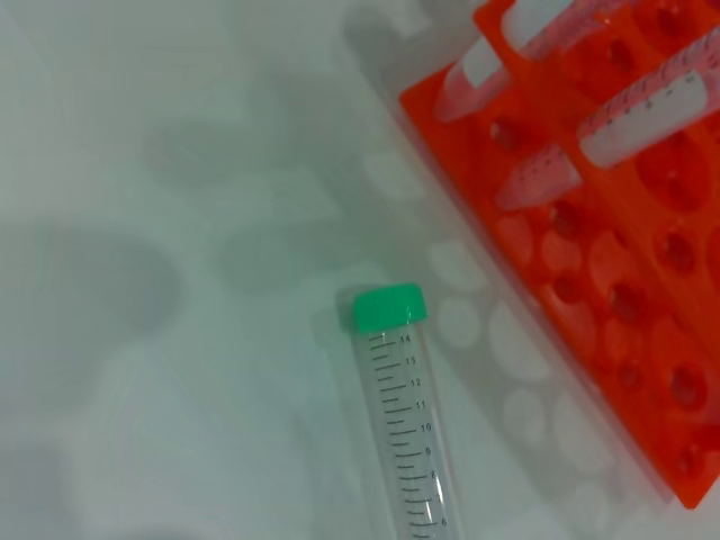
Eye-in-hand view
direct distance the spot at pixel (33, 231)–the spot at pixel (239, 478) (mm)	82
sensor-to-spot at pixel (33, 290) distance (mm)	170
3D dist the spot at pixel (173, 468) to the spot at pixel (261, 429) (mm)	24
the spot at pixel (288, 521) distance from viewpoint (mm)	181
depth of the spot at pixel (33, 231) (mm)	174
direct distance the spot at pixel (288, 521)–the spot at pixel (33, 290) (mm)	87
